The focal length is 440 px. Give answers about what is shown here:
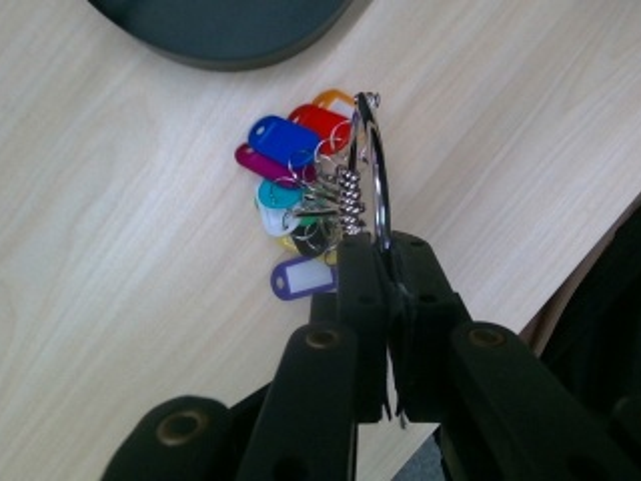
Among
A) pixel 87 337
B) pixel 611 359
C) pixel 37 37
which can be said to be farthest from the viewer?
pixel 611 359

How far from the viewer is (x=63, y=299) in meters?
0.240

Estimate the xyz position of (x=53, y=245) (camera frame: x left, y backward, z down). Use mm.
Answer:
(142, -235, 3)

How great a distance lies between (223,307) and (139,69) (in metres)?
0.133

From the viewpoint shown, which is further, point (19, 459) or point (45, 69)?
point (19, 459)

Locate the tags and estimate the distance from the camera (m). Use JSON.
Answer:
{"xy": [301, 169], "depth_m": 0.219}

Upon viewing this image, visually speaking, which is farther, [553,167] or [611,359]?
[611,359]

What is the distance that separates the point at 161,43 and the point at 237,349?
0.553 ft

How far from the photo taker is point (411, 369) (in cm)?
8.0

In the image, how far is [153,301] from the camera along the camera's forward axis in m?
0.244

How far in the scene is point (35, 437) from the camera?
0.253m

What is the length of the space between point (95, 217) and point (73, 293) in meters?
0.044

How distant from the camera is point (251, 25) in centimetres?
22.1

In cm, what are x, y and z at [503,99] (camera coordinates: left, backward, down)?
(-10.3, -23.8, -7.9)

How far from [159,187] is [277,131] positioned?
2.78 inches

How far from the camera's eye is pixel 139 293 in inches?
9.56

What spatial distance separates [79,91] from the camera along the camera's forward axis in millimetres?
222

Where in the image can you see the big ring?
[375,175]

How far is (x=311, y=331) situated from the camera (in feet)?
0.239
